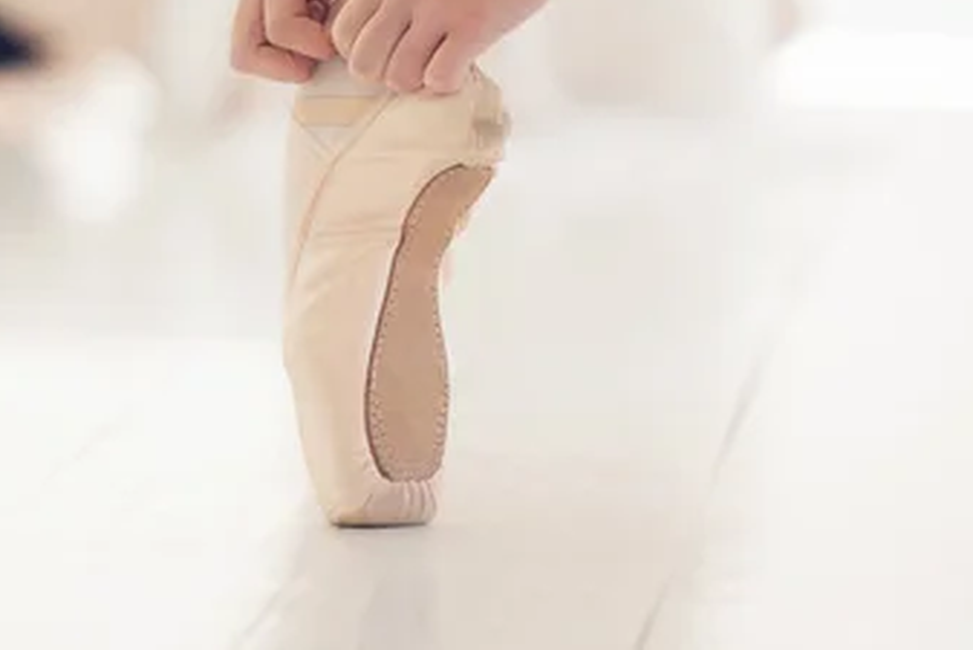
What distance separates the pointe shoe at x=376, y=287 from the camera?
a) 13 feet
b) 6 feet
b)
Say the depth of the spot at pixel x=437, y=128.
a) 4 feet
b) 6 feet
b)
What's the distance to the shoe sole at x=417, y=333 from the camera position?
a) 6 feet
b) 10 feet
a)
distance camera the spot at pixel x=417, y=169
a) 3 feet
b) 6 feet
b)
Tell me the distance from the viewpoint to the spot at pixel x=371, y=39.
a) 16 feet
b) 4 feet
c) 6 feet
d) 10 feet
c)
